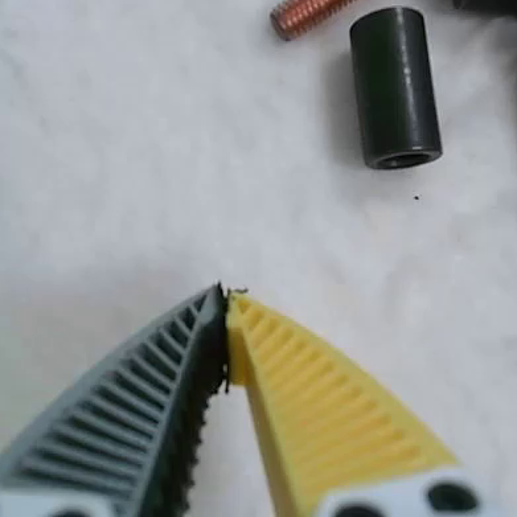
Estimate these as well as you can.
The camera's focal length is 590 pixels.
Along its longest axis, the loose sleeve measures 3.7 centimetres.
